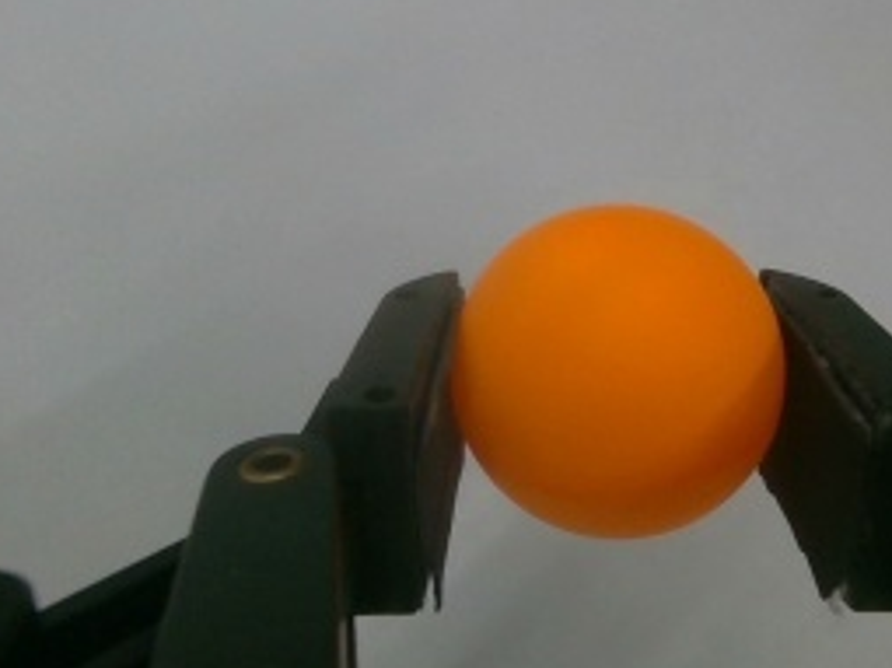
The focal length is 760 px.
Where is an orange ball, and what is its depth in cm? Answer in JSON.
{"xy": [620, 372], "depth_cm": 7.0}
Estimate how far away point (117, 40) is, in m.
0.22
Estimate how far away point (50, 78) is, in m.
0.21
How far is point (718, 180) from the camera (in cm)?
23.6
